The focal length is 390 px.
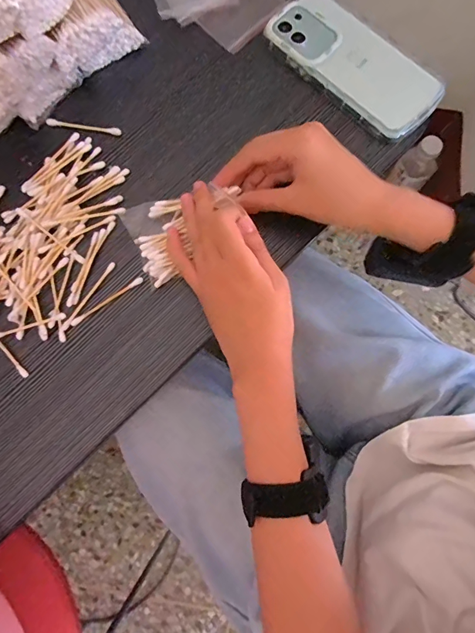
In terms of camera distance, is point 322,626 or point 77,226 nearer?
point 322,626

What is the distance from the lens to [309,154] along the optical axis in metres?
0.287

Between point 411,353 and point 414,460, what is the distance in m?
0.096

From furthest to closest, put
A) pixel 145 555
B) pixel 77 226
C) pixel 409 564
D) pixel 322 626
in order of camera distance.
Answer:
pixel 145 555 → pixel 77 226 → pixel 409 564 → pixel 322 626

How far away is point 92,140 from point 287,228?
19.6cm

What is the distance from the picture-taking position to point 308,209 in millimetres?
308

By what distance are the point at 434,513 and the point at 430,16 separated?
2.129ft

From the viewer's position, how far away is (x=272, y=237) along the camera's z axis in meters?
0.348

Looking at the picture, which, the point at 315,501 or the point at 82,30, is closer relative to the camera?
the point at 315,501

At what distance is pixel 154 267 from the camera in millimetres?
329

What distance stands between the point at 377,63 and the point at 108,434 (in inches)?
16.17

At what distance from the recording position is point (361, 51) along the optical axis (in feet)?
1.177

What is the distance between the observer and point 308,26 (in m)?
0.364

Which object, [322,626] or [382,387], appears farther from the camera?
[382,387]

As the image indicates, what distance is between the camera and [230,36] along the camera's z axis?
14.80 inches

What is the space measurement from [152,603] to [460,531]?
676 millimetres

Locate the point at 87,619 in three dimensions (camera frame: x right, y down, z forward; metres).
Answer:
(-0.279, 0.562, 0.728)

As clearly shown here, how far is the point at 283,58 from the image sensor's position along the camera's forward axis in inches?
14.47

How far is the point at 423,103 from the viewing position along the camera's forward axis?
34.9cm

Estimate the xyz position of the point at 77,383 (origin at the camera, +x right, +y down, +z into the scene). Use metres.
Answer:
(-0.137, 0.057, 0.335)

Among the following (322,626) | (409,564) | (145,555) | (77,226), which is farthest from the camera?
(145,555)

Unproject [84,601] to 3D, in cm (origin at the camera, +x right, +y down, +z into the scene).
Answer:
(-28.8, 53.7, 73.9)

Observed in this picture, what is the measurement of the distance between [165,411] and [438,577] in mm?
245
